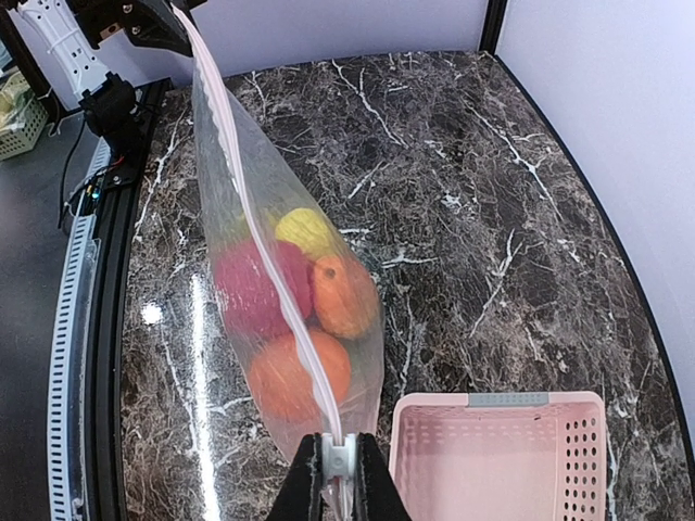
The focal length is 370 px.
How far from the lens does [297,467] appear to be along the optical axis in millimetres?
75

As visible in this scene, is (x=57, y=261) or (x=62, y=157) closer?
(x=57, y=261)

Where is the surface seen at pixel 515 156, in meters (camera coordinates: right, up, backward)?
(0.282, 0.166, -0.529)

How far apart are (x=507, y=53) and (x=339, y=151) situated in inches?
19.04

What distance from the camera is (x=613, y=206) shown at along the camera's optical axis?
47.4cm

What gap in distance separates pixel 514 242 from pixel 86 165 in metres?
0.73

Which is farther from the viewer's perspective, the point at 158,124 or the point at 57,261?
the point at 158,124

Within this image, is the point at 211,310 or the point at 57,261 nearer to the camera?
the point at 211,310

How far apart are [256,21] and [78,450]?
0.77m

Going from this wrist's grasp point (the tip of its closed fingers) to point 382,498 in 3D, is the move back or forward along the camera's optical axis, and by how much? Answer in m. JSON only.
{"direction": "back", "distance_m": 0.031}

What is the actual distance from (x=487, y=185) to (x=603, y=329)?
0.855ft

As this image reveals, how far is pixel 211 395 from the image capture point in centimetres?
38.2

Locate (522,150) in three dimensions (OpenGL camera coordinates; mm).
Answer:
(302, 181, -537)

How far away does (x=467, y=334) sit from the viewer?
0.40m

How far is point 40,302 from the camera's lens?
44.2cm

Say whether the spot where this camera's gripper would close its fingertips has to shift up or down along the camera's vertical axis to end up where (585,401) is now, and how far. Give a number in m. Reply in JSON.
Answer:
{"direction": "down", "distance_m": 0.079}

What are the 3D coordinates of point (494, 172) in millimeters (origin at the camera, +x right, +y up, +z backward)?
(236, 134, -516)

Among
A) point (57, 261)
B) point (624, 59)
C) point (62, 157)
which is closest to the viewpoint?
point (624, 59)

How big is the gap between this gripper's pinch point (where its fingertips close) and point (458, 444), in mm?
313

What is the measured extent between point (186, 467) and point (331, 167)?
43.6 centimetres

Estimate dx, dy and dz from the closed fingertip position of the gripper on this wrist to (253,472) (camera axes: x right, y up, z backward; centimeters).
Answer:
(-8.8, -17.0, -24.8)

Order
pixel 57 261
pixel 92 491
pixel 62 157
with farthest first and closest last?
1. pixel 62 157
2. pixel 57 261
3. pixel 92 491

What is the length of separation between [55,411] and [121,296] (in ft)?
0.61

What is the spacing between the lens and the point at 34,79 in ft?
1.83

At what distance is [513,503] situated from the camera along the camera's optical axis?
0.30m

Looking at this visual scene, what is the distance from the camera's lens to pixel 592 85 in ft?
1.49

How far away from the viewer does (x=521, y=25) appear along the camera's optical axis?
586 millimetres
